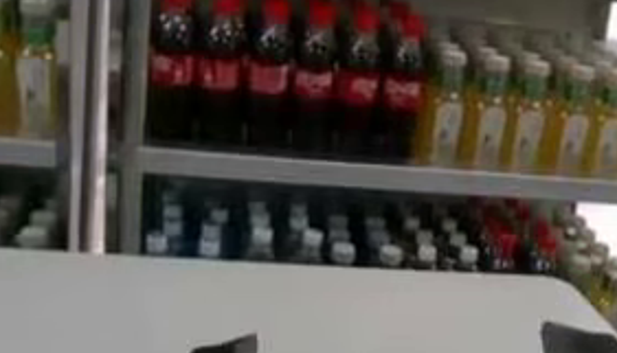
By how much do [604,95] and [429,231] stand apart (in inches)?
15.57

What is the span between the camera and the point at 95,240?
104.5cm

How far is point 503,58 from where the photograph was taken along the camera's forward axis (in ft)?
3.79

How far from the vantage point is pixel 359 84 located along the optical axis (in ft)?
3.73

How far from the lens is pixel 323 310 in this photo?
55.4 cm

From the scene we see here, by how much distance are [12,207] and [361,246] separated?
583 mm

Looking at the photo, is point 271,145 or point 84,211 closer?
point 84,211

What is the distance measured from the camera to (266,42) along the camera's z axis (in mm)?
1113

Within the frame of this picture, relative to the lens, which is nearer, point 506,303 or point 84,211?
point 506,303

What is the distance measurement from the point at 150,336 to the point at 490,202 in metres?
1.02

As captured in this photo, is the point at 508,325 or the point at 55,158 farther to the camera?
the point at 55,158

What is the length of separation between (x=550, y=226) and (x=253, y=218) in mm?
545

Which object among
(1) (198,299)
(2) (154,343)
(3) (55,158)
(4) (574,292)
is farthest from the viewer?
(3) (55,158)

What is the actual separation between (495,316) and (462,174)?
0.62m

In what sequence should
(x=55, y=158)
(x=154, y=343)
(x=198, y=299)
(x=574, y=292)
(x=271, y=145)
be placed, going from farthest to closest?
(x=271, y=145) > (x=55, y=158) > (x=574, y=292) > (x=198, y=299) > (x=154, y=343)

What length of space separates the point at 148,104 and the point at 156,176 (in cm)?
24.5

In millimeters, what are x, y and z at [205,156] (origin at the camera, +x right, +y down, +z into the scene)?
(-152, -29, 1122)

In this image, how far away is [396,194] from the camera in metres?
1.42

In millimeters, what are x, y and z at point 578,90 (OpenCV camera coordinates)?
(448, -142, 1167)

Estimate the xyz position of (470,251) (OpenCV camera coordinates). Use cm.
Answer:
(28.2, 12.9, 123.3)

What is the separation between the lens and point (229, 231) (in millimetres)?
1274

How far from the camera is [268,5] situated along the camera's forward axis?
3.665 ft

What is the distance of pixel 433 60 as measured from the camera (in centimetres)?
117.8
